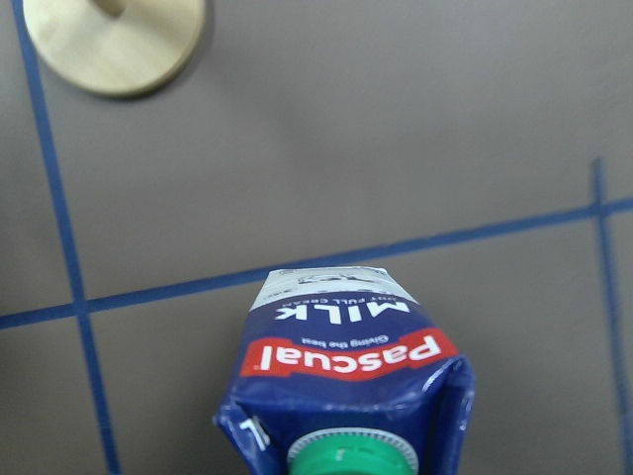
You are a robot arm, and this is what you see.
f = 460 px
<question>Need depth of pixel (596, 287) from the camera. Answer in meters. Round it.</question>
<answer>0.36 m</answer>
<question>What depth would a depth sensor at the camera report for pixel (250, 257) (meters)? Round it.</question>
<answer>0.35 m</answer>
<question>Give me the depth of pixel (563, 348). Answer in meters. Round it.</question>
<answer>0.36 m</answer>
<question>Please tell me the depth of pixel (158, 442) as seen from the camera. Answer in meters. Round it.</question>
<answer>0.35 m</answer>
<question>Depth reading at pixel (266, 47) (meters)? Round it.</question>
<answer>0.34 m</answer>
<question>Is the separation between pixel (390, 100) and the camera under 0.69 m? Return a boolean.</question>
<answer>true</answer>
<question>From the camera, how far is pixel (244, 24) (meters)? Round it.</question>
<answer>0.34 m</answer>
